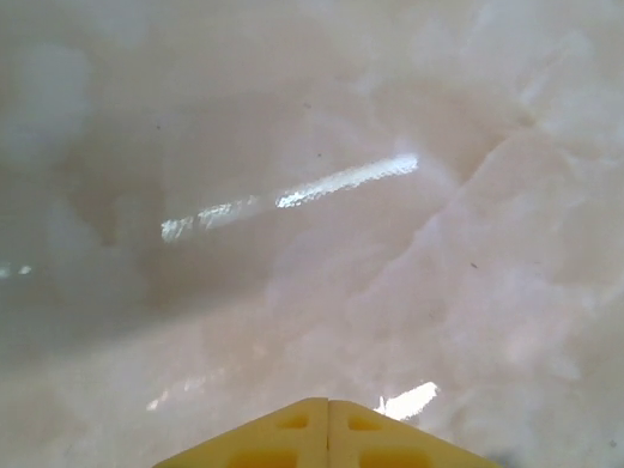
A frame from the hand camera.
Is the distance from the camera to the surface at (23, 364) smaller than the distance from the camera to the surface at (491, 62)? Return a boolean.
True

Is the separation between the surface at (365, 22) and the camera under 5 cm? Return a boolean.
False

Check the photo: how much farther is the surface at (513, 359) than the surface at (74, 308)?
5.1 cm

For this image, determine the depth of the surface at (480, 44).
13.0 cm

What's the camera depth reading for the surface at (282, 70)?
11.0 cm

Please estimate how far the surface at (23, 364) lies from the surface at (282, 70).
8.5 cm

Give me the direct distance from the surface at (365, 22) to the surface at (480, 44).
3.6 cm

